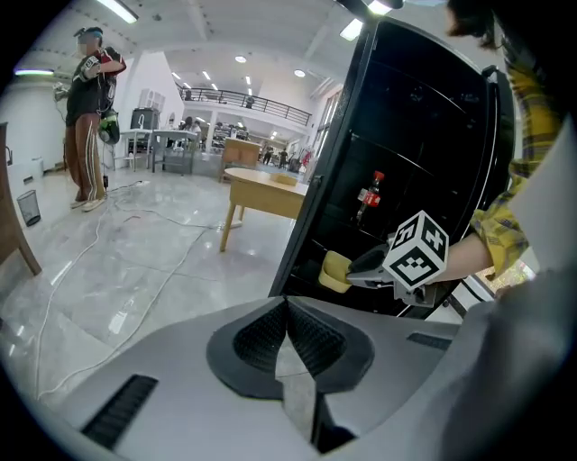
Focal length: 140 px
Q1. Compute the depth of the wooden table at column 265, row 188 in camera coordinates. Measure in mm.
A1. It's roughly 592 mm from the lens.

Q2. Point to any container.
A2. column 334, row 270

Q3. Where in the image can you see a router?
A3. There isn't a router in this view.

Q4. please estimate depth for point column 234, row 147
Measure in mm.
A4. I'd estimate 1876 mm.

